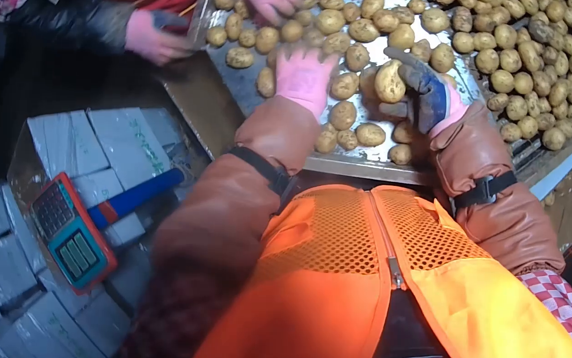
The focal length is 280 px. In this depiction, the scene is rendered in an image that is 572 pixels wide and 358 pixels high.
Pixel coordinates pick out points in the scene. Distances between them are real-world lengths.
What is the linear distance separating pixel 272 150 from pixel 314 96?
0.116 meters

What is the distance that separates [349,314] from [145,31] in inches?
19.82

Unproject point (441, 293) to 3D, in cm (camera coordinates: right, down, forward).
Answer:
(11.4, 9.3, 18.0)

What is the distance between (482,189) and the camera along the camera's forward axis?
0.299 meters

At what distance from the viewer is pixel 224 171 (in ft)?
1.116

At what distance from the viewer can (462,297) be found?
0.168 metres

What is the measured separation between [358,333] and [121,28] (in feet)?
1.731

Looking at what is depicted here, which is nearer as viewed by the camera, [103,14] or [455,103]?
[455,103]

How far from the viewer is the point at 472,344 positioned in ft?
0.432

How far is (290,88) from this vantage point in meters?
0.419

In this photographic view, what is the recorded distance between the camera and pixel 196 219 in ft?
0.973

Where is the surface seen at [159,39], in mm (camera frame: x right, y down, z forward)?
(-229, -228, 409)

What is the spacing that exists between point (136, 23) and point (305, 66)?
12.57 inches

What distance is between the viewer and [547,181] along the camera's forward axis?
0.402 meters

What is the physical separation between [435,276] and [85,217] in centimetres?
64.2

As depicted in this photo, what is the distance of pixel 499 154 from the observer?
289 millimetres

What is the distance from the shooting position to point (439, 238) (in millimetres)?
259

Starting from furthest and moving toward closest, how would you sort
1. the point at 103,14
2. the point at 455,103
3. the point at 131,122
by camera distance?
1. the point at 131,122
2. the point at 103,14
3. the point at 455,103

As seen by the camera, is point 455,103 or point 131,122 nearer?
point 455,103

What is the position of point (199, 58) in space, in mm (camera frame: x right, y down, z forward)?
(-301, -382, 839)

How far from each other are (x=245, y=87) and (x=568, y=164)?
0.730 meters

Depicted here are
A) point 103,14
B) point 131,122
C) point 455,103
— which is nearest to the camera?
point 455,103
